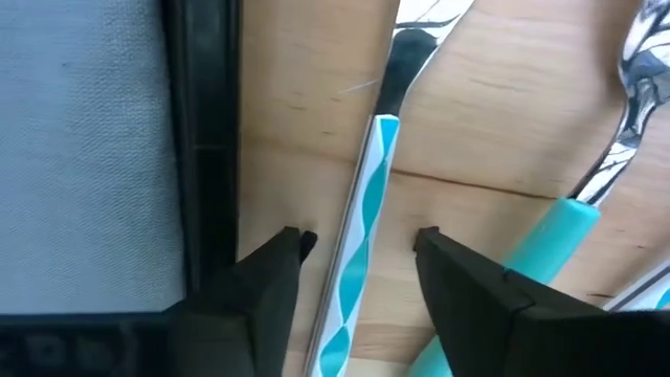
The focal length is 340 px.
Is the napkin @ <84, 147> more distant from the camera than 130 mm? no
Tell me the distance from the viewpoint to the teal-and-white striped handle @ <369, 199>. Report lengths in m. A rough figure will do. 0.10
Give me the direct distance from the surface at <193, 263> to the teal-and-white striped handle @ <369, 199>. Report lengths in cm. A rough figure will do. 5
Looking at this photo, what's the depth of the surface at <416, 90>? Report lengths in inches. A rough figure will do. 3
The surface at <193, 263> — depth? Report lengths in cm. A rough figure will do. 9
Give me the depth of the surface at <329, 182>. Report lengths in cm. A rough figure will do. 10
